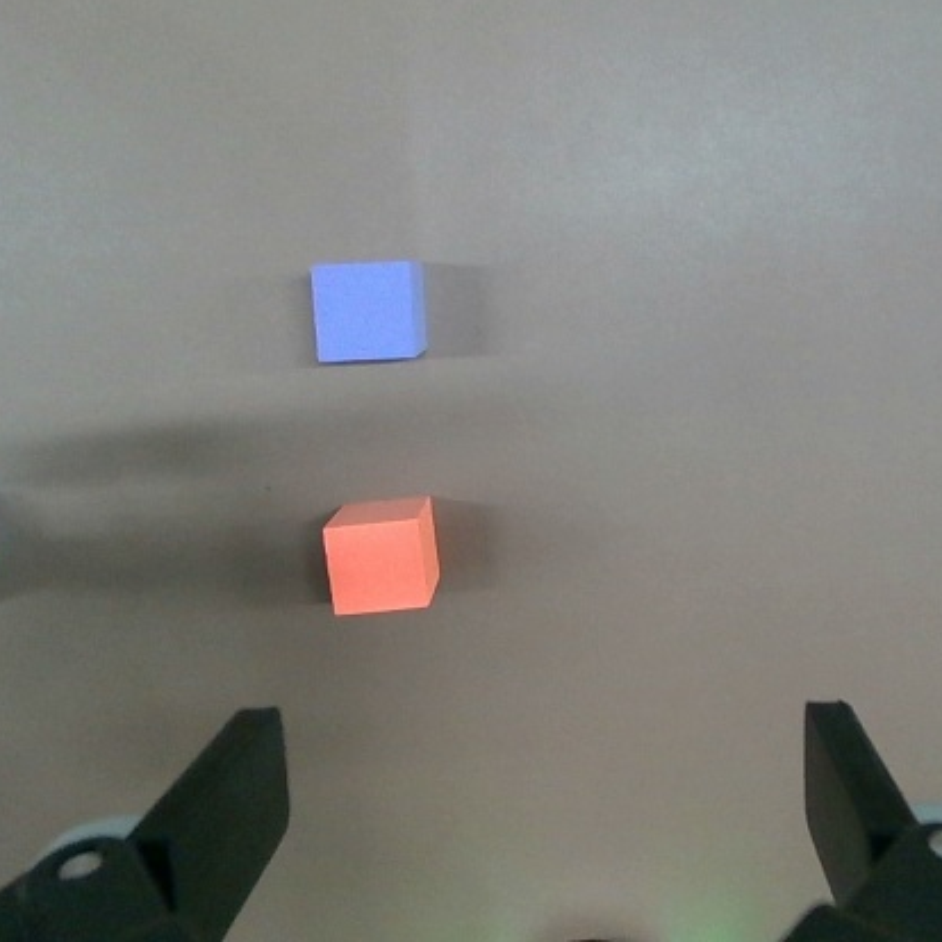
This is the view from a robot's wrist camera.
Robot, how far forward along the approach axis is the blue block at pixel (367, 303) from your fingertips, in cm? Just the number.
39.6
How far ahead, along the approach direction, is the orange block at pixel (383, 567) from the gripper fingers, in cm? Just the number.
40.4
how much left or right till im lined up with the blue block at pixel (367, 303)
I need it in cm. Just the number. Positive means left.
13.3
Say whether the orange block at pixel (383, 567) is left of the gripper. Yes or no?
yes
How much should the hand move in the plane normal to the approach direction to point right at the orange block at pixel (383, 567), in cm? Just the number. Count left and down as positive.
(13.0, 9.7)
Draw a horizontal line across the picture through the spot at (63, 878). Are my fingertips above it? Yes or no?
yes
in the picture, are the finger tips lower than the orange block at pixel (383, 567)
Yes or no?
yes
